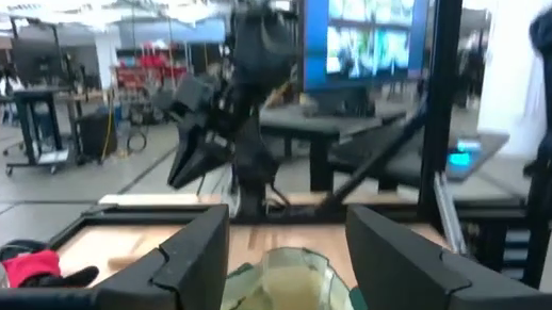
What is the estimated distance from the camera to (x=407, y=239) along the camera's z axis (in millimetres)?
81

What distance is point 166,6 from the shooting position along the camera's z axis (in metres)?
4.717

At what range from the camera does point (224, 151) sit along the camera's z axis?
1.477ft

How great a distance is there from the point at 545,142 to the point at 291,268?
2.142 feet

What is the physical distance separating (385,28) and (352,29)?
0.179 metres

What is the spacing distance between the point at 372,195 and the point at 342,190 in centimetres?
15.8

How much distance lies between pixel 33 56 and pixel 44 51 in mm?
143

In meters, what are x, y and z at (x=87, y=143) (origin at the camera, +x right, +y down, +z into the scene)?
(-2.372, -0.147, 4.214)

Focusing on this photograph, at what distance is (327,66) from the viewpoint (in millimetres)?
1059

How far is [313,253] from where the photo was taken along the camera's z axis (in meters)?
0.339

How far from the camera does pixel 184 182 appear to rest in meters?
0.435

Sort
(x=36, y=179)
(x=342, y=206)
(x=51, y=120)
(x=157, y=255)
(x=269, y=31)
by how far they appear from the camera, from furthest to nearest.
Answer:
1. (x=51, y=120)
2. (x=36, y=179)
3. (x=342, y=206)
4. (x=269, y=31)
5. (x=157, y=255)

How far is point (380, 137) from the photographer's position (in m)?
1.032

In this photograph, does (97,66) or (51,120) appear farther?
(97,66)

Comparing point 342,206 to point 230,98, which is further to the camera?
point 342,206

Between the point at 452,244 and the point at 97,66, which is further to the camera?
the point at 97,66

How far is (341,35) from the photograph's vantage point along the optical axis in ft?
3.513

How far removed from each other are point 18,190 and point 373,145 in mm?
3740

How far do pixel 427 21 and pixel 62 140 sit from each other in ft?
14.987

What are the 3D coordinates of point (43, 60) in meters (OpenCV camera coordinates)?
(-2.820, -1.149, 4.010)

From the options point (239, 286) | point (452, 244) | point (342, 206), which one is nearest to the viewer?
point (239, 286)

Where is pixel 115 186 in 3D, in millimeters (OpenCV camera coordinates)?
(-1606, 321, 3361)

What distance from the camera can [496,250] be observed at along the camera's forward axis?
723 millimetres
